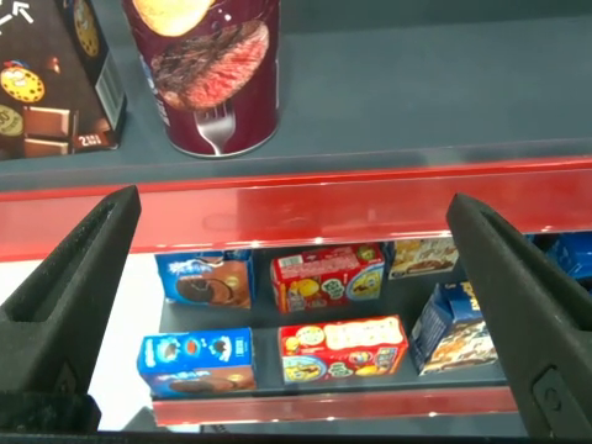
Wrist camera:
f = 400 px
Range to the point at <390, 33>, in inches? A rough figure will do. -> Looks like 11 in.
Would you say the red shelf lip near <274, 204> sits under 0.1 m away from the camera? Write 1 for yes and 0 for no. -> 0
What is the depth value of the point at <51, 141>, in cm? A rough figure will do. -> 20 cm or so.
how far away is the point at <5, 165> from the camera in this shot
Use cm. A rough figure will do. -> It's 21 cm away.
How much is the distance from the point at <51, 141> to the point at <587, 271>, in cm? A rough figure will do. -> Somewhere around 58 cm.
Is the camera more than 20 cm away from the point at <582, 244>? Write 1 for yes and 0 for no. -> 1
